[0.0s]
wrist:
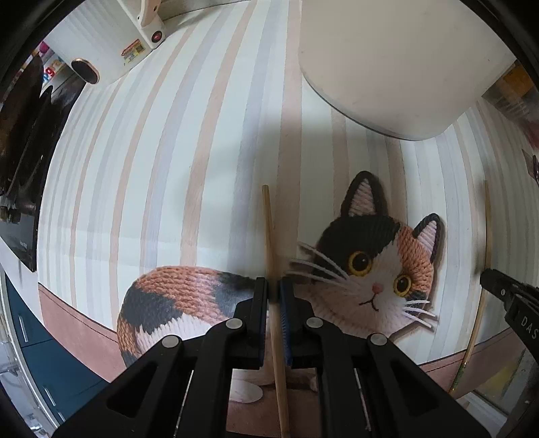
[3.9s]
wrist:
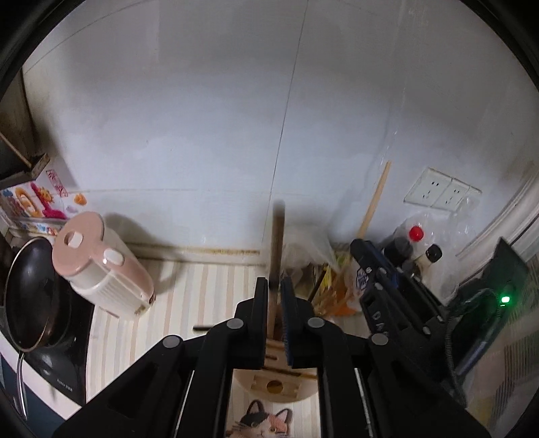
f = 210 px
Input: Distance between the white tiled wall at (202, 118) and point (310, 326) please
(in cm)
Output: 23.6 cm.
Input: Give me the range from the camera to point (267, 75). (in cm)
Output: 17.1 cm.
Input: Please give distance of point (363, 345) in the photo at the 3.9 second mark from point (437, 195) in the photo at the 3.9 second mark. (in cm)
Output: 41.6 cm.
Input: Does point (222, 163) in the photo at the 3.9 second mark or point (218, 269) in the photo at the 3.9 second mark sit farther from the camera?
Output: Point (218, 269) in the photo at the 3.9 second mark.
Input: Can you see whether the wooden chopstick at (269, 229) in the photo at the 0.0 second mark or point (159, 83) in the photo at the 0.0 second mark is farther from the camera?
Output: Point (159, 83) in the photo at the 0.0 second mark.
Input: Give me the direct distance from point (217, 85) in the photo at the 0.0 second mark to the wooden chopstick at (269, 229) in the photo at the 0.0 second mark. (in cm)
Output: 13.3 cm.
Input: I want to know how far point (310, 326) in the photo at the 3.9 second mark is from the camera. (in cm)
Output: 7.1 cm.
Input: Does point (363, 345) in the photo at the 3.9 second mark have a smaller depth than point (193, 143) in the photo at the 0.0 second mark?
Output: Yes.
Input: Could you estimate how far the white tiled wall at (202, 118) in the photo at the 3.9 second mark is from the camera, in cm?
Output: 20.9 cm.
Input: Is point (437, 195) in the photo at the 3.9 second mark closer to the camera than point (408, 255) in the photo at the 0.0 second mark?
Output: No.
